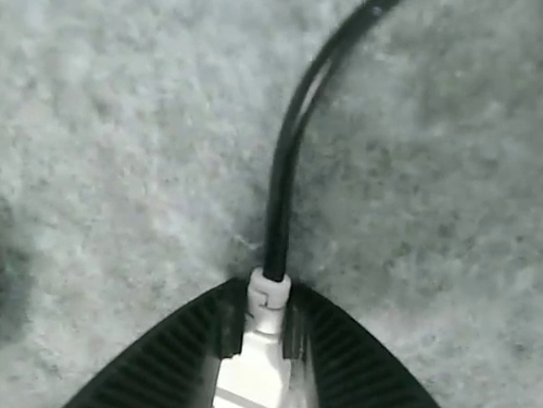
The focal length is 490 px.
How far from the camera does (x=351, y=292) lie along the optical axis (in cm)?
11.6

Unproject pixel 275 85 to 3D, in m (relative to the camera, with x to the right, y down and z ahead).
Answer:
(0.001, -0.022, 0.090)

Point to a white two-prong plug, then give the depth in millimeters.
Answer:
[253,374], 126 millimeters

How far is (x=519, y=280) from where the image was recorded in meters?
0.110

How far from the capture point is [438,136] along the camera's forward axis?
0.093 meters

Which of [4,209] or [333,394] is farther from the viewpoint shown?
[4,209]

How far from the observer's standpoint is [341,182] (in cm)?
9.9

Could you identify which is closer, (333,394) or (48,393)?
(333,394)

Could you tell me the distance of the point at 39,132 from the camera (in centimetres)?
10.0

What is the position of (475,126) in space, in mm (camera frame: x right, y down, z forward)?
(37, -14, 91)

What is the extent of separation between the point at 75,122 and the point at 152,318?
0.054 meters

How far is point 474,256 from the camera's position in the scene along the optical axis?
0.108 metres

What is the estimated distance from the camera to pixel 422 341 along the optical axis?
0.123m

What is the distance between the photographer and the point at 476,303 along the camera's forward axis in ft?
0.377

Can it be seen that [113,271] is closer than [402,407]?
No

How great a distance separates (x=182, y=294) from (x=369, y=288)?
0.045 meters

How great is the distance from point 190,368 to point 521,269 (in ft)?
0.243
